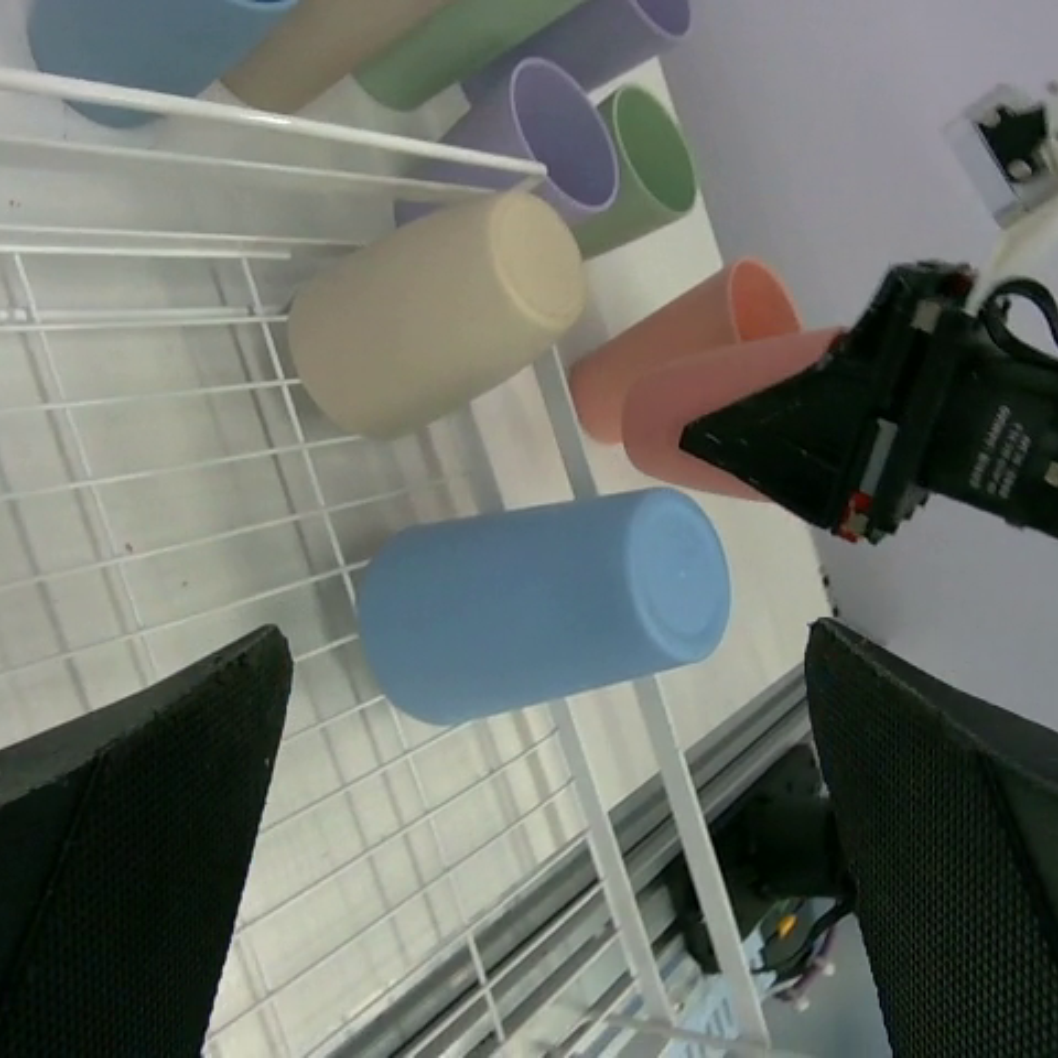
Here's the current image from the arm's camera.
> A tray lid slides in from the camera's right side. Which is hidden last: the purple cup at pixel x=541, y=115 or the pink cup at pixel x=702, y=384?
The purple cup.
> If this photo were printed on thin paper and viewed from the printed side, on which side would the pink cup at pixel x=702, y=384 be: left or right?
Right.
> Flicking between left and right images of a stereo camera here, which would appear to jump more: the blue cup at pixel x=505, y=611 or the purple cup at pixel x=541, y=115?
The blue cup.
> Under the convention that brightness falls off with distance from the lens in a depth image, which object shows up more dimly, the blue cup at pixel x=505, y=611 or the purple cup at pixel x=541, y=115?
The purple cup.
